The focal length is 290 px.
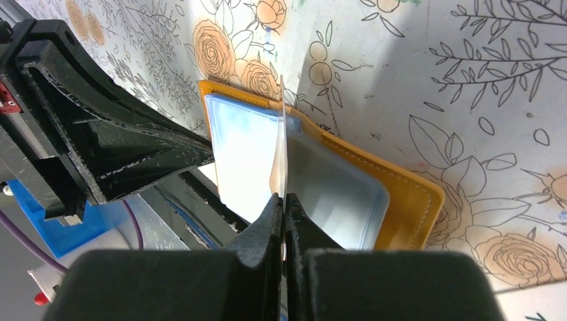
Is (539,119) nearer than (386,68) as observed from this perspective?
Yes

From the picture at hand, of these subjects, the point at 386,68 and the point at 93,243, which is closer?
the point at 386,68

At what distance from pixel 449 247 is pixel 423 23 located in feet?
0.319

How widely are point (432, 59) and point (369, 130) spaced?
40 mm

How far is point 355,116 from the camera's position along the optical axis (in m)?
0.134

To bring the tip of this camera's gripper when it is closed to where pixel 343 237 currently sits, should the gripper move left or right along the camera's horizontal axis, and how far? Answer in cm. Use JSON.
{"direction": "right", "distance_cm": 3.0}

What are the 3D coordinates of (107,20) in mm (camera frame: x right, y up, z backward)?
(-155, 125, -249)

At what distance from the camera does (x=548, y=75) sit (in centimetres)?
8.6

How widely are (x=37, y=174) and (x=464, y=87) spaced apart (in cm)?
20.0

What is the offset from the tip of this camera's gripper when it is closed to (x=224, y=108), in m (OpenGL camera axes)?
(-0.036, 0.052, -0.025)

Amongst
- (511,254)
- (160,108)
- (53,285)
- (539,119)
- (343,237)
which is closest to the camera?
(539,119)

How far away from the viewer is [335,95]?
13.6 centimetres

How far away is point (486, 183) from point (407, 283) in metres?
0.101

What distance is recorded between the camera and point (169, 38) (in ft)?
0.661

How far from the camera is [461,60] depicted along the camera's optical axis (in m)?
0.098

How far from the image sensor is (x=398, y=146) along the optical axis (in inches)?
4.98

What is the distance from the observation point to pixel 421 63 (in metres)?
0.106

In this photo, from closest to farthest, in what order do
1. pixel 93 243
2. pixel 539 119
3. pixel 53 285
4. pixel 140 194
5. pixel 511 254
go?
pixel 539 119 < pixel 511 254 < pixel 140 194 < pixel 53 285 < pixel 93 243

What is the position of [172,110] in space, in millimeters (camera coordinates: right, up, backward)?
(-97, 46, -244)

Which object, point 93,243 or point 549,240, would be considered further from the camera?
point 93,243

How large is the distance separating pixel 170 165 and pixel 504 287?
0.667 feet

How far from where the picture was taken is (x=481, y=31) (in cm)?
9.1

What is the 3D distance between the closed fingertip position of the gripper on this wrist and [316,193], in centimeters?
1.7

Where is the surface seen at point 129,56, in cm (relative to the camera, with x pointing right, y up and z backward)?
(-13.8, 9.5, -25.3)

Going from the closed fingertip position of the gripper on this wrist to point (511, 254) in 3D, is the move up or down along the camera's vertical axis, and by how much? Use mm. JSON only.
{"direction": "down", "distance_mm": 18}

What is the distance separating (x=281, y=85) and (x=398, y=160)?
0.071 metres

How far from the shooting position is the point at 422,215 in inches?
5.04
